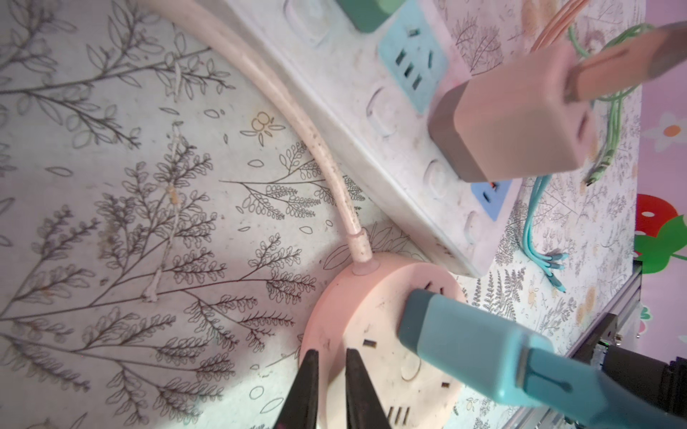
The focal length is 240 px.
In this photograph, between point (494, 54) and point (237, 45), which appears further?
point (494, 54)

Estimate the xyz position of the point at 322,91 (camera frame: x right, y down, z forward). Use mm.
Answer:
(-4, -45, 86)

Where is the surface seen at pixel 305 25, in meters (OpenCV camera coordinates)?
(-0.009, -0.063, 0.081)

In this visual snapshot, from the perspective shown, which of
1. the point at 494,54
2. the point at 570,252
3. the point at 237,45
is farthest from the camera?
the point at 570,252

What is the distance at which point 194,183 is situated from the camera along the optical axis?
9.4 cm

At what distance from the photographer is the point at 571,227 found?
0.295 metres

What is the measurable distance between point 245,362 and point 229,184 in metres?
0.075

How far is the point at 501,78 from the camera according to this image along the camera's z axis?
0.298ft

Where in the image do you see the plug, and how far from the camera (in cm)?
(464, 341), 8.9 cm

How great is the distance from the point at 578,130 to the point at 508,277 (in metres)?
0.178

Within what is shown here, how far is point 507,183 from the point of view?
0.153 m

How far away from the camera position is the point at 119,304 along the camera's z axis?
8.6 cm

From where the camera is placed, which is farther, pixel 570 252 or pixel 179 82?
pixel 570 252

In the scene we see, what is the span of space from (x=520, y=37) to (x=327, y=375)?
0.286 metres

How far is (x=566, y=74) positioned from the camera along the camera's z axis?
0.254ft

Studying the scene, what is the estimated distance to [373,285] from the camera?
0.107m

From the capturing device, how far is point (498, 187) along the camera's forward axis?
0.489 feet

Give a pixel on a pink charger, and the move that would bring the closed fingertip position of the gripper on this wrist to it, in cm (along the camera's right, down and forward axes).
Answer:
[521, 115], offset (6.6, -8.6, -1.1)

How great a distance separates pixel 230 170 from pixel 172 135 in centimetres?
2.3
